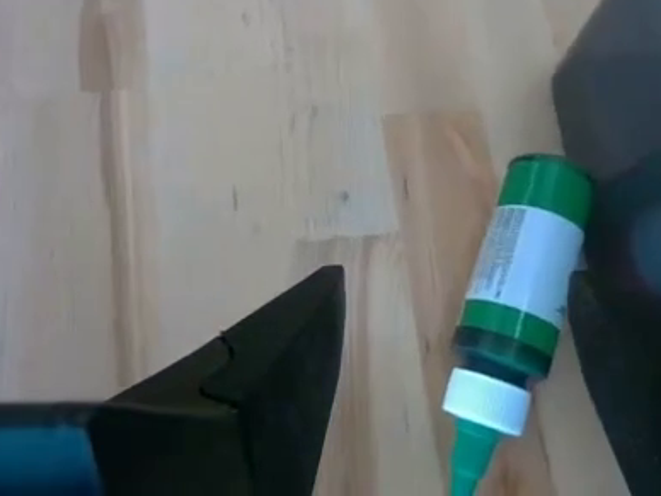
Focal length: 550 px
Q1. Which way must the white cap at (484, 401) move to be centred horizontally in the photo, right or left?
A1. Left

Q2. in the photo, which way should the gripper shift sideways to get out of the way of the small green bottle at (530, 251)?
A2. Left

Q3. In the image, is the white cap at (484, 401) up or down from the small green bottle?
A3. Down

